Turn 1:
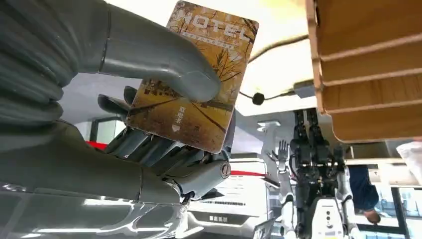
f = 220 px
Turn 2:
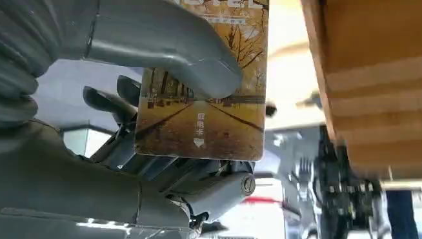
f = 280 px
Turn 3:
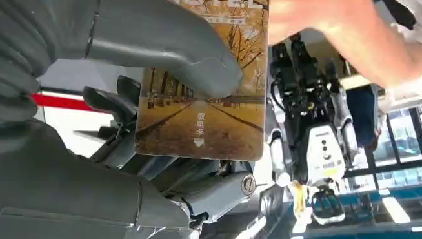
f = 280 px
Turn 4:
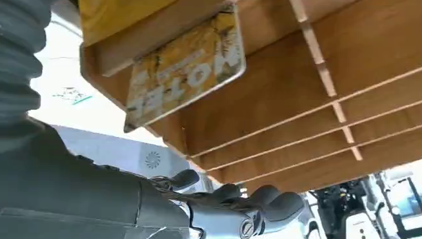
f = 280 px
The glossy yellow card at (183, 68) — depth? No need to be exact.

11 cm

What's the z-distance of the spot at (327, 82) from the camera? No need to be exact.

14 cm

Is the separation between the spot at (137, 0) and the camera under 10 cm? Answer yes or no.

no

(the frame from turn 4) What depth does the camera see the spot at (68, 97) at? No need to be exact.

24 cm

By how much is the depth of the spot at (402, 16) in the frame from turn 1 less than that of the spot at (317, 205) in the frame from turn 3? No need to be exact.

180 cm

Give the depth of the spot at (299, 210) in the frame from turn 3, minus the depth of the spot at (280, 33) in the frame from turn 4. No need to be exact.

168 cm

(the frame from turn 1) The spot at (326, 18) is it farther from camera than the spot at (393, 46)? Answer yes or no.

yes

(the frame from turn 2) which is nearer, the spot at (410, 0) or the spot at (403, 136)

the spot at (410, 0)

